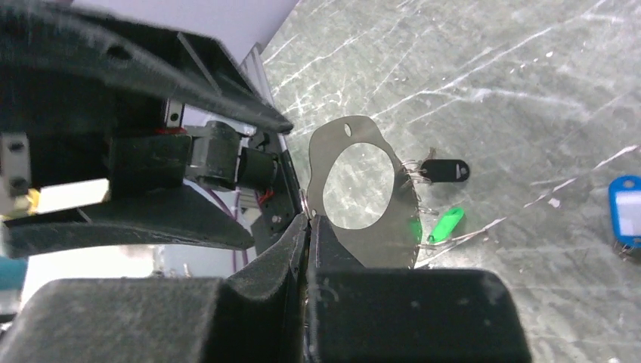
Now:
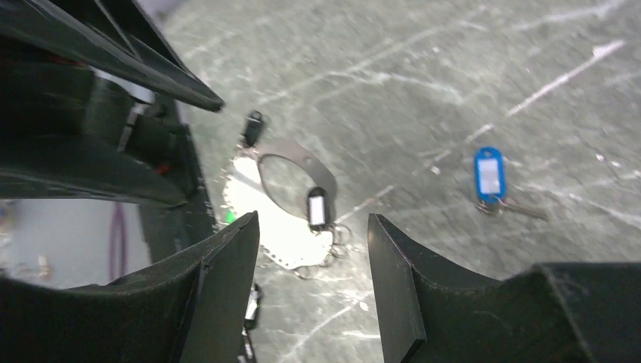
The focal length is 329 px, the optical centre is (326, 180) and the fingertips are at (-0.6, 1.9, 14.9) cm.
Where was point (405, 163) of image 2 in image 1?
[515, 193]
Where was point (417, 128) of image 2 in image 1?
[528, 152]
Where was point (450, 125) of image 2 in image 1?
[572, 148]
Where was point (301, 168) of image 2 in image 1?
[397, 196]
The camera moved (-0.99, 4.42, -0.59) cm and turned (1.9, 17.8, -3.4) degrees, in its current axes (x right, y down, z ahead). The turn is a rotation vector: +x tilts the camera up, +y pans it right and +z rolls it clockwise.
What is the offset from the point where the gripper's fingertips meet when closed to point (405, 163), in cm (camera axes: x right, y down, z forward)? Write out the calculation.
In image 1: (515, 193)
Lens distortion: small
Corrected for the turn = (515, 193) rotated by (-1.9, -17.8, 3.4) degrees = (395, 209)
Shift in y = 209 - 163 = 46 px
Pixels from centre = 209 - 180 = 29 px
Depth = (focal length * move down - pixels from centre * move ahead) / shift = (329 * 4.42 - 29 * (-0.59)) / 46 = (1454.18 - (-17.11)) / 46 = 1471.29 / 46 = 32.0 cm
Right of the camera = (x - centre x) * depth / focal length = (405 - 326) * 32.0 / 329 = 7.7 cm
Down from the camera = (y - centre y) * depth / focal length = (163 - 180) * 32.0 / 329 = -1.7 cm
Offset = (right, down, depth) - fingertips = (7.7, -1.7, 32.0) - (-0.6, 1.9, 14.9) = (8.3, -3.6, 17.1) cm
Between the fingers? no
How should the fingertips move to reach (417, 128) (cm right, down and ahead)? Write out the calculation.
In image 1: (528, 152)
Lens distortion: small
Corrected for the turn = (528, 152) rotated by (-1.9, -17.8, 3.4) degrees = (407, 174)
Shift in y = 174 - 128 = 46 px
Pixels from centre = 174 - 180 = -6 px
Depth = (focal length * move down - pixels from centre * move ahead) / shift = (329 * 4.42 - (-6) * (-0.59)) / 46 = (1454.18 - 3.54) / 46 = 1450.64 / 46 = 31.5 cm
Right of the camera = (x - centre x) * depth / focal length = (417 - 326) * 31.5 / 329 = 8.7 cm
Down from the camera = (y - centre y) * depth / focal length = (128 - 180) * 31.5 / 329 = -5.0 cm
Offset = (right, down, depth) - fingertips = (8.7, -5.0, 31.5) - (-0.6, 1.9, 14.9) = (9.3, -6.9, 16.6) cm
Between the fingers? no
